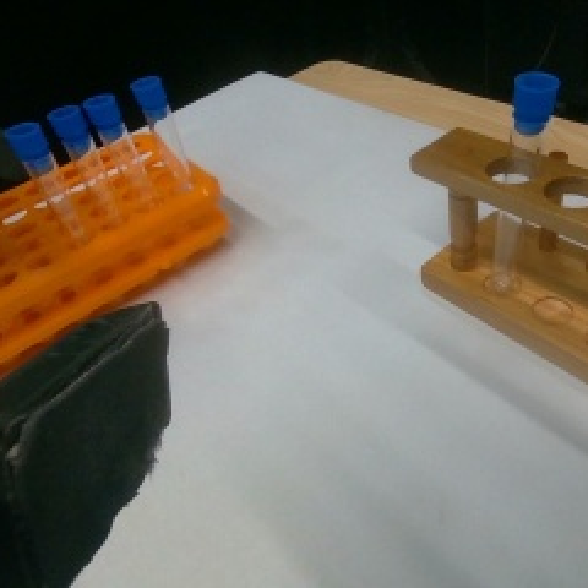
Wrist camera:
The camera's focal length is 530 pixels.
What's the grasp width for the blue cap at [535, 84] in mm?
15 mm
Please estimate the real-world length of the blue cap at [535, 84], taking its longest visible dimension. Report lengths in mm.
24 mm
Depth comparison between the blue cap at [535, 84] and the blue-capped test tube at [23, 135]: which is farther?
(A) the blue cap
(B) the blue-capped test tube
B
